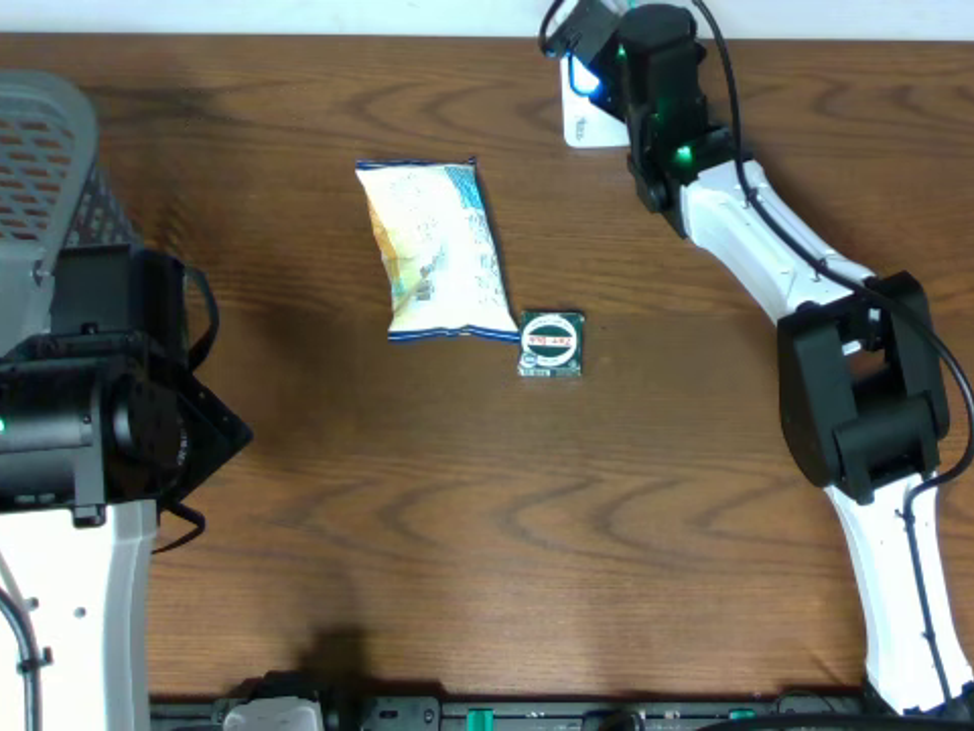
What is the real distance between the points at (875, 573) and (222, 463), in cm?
44.0
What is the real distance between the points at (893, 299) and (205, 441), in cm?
43.3
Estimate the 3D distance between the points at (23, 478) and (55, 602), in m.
0.052
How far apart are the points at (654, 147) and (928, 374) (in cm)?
29.7
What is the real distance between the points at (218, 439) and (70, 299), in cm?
14.8
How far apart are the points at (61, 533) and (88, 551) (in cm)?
1.3
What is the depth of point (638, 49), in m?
0.717
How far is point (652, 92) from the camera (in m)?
0.732
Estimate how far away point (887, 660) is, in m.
0.678
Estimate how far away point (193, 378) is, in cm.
60.1
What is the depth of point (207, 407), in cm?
59.4
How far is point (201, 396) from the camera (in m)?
0.594
